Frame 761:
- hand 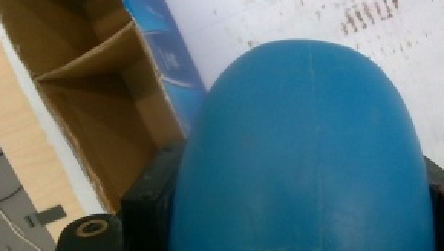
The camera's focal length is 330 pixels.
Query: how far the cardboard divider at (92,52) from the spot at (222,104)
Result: ~23.2 centimetres
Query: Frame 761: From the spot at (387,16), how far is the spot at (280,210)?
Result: ~41.3 centimetres
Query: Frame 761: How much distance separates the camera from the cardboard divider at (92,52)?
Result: ~28.4 centimetres
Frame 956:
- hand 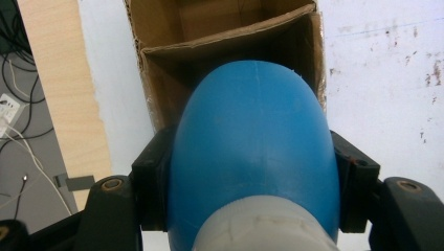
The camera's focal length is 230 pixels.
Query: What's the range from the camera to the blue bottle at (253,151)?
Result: ~6.9 centimetres
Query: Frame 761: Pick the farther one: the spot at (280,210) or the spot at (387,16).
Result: the spot at (387,16)
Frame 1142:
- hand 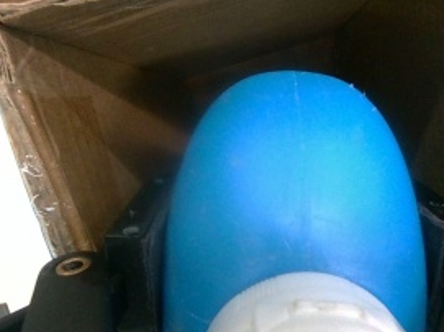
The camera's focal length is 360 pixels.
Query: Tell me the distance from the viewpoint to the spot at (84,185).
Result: ~8.3 centimetres
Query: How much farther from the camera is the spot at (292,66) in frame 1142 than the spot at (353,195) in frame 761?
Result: 14.8 centimetres
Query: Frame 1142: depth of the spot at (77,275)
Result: ~6.4 centimetres
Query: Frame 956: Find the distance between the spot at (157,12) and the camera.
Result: ~17.7 centimetres
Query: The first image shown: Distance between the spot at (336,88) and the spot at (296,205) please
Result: ~3.1 centimetres
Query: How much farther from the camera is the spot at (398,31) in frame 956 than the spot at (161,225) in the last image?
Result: 19.2 centimetres
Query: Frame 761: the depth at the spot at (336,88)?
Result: ~7.9 centimetres
